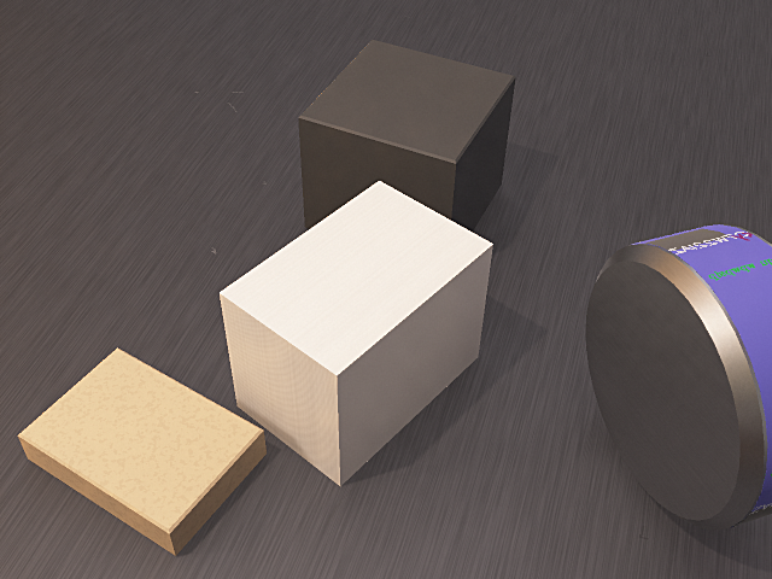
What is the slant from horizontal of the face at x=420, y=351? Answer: 90°.
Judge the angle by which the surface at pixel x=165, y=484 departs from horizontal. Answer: 0°.
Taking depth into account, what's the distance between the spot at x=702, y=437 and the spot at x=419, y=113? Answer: 159 millimeters.
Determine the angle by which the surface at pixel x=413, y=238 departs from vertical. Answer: 90°.
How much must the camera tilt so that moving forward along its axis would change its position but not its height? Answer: 45°.
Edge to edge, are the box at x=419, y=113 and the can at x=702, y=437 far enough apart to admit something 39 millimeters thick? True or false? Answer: True.
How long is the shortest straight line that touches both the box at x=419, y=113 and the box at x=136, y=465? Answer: 97 millimeters.
